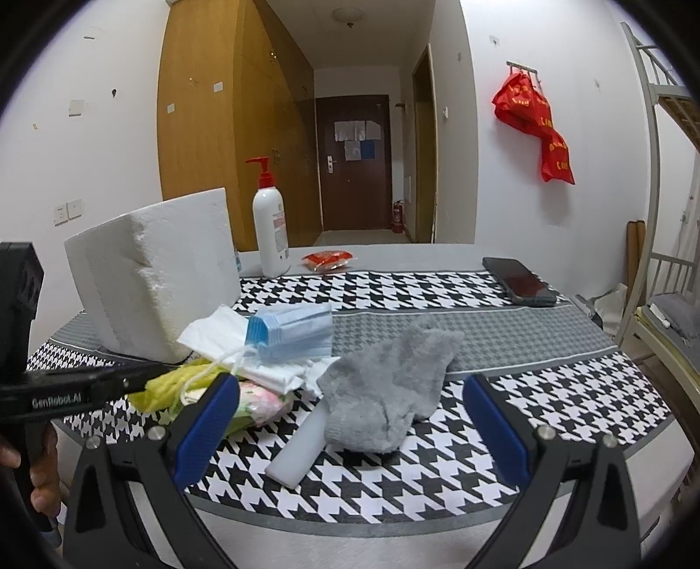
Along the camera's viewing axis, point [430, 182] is 2.52m out.
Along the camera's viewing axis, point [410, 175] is 2.94m out.
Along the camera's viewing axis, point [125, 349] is 0.24m out.
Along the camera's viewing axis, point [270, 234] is 0.40m out.
